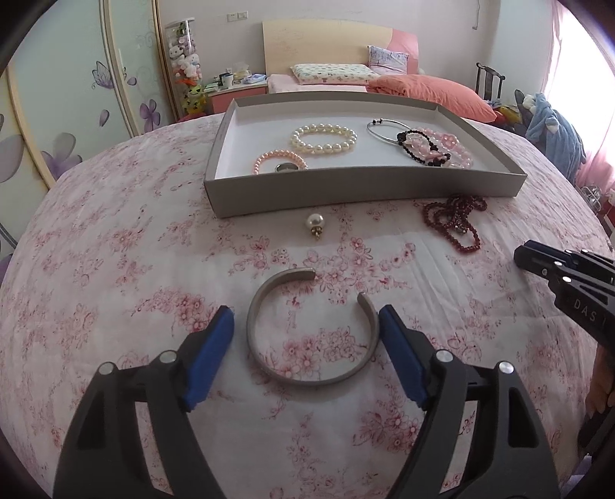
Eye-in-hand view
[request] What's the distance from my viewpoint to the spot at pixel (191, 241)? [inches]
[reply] ~6.0 inches
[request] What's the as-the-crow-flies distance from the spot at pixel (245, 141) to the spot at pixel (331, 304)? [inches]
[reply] ~8.1 inches
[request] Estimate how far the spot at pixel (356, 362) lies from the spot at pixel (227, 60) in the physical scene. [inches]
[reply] ~89.9 inches
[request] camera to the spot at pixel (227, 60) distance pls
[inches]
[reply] ~57.5 inches
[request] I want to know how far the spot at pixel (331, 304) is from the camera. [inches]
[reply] ~5.0 inches
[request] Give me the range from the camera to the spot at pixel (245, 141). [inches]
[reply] ~9.4 inches
